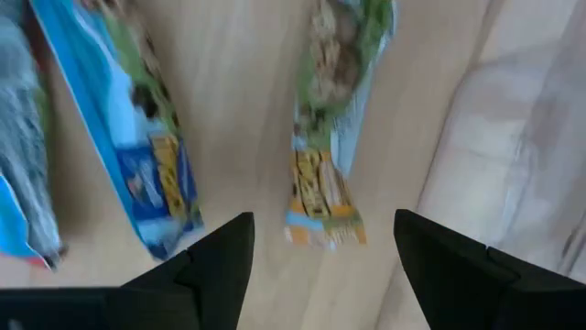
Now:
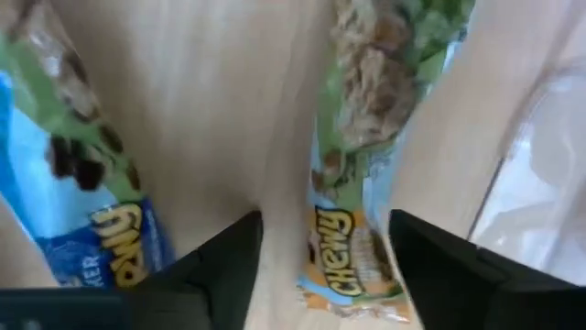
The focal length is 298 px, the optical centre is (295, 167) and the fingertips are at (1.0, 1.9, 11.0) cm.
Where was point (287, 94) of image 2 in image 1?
[279, 76]
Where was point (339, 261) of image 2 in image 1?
[311, 188]
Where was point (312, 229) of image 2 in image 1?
[294, 168]
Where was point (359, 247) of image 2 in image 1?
[325, 175]
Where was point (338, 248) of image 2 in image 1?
[310, 176]
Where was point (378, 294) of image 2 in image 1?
[341, 217]
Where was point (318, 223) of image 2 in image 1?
[297, 161]
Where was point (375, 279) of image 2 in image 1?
[338, 202]
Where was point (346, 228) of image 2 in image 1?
[316, 161]
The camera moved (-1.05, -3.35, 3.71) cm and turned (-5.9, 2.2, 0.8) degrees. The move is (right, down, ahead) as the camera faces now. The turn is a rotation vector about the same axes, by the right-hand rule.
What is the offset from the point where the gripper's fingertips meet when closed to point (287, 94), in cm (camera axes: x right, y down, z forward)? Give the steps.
In image 1: (279, 76)
Lens distortion: small
With the camera's turn undone = (279, 76) rotated by (5.9, -2.2, -0.8) degrees = (265, 41)
Shift in y = 41 - 94 = -53 px
Pixels from centre = 41 - 167 = -126 px
Depth = (focal length · move down - pixels from centre · move ahead) / shift = (298 · (-3.35) - (-126) · 3.71) / (-53) = (-998.3 - (-467.46)) / (-53) = -530.84 / (-53) = 10.0 cm
Right of the camera = (x - centre x) · depth / focal length = (287 - 295) · 10.0 / 298 = -0.3 cm
Down from the camera = (y - centre y) · depth / focal length = (94 - 167) · 10.0 / 298 = -2.4 cm
Offset = (right, down, depth) - fingertips = (-0.3, -2.4, 10.0) - (1.0, 1.9, 11.0) = (-1.3, -4.3, -1.0) cm
Between the fingers? no
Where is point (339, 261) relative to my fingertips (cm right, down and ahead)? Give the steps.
In image 1: (311, 188)
Lens distortion: small
With the camera's turn undone = (311, 188) rotated by (5.9, -2.2, -0.8) degrees = (300, 157)
Shift in y = 157 - 261 = -104 px
Pixels from centre = 157 - 167 = -10 px
Depth = (focal length · move down - pixels from centre · move ahead) / shift = (298 · (-3.35) - (-10) · 3.71) / (-104) = (-998.3 - (-37.1)) / (-104) = -961.2 / (-104) = 9.2 cm
Right of the camera = (x - centre x) · depth / focal length = (339 - 295) · 9.2 / 298 = 1.4 cm
Down from the camera = (y - centre y) · depth / focal length = (261 - 167) · 9.2 / 298 = 2.9 cm
Offset = (right, down, depth) - fingertips = (1.4, 2.9, 9.2) - (1.0, 1.9, 11.0) = (0.4, 1.0, -1.8) cm
Between the fingers? yes
